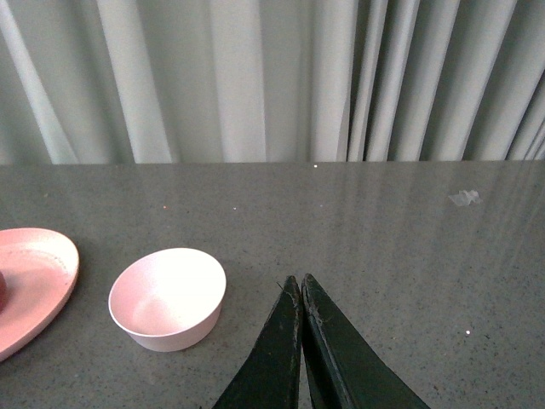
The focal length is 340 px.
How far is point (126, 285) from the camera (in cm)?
37.9
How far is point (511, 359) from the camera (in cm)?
33.5
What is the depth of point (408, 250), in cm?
47.4
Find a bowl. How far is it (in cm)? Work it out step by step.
Position in the image: (165, 300)
Edges: (133, 338), (208, 254)
Size in the image = sqrt((208 - 133)^2 + (338 - 254)^2) = 113 px
Real size ≈ 12.2 cm
Distance from the camera = focal length * real size / size in the image = 340 * 12.2 / 113 = 36.7 cm
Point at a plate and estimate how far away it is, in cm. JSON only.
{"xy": [38, 257], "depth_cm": 45.5}
